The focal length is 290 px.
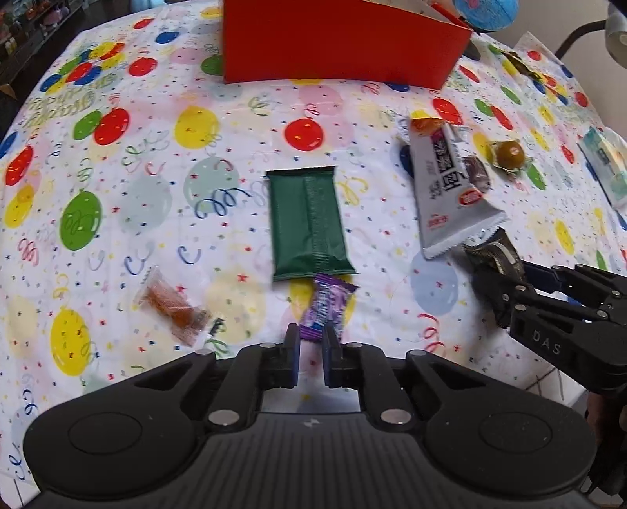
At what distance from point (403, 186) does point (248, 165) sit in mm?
127

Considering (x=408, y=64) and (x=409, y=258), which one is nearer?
(x=409, y=258)

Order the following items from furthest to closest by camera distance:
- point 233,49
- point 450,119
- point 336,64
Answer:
point 450,119
point 336,64
point 233,49

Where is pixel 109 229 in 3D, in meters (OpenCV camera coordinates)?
(-0.147, -0.023, 0.177)

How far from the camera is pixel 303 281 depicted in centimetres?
18.7

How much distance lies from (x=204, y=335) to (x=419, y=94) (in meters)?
0.343

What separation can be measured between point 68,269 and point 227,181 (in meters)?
0.140

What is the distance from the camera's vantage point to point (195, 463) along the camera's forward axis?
0.142ft

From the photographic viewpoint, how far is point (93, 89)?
0.754ft

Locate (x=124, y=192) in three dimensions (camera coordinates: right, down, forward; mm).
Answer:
(-144, -53, 189)

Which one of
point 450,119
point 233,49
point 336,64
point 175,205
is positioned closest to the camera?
point 175,205

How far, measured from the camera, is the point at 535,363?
0.625 ft

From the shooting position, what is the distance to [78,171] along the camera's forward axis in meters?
0.189

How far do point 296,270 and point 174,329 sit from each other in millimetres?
85

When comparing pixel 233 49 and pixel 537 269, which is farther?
pixel 233 49

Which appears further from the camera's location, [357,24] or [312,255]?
[357,24]

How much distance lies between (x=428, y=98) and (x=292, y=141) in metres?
0.201

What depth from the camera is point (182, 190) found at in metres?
0.198

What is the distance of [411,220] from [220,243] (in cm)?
14.5

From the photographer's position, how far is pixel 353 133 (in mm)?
247

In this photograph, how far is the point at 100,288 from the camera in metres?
0.161

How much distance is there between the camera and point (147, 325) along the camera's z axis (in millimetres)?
159

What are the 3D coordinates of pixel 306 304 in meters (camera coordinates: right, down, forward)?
(-0.003, 0.027, 0.182)
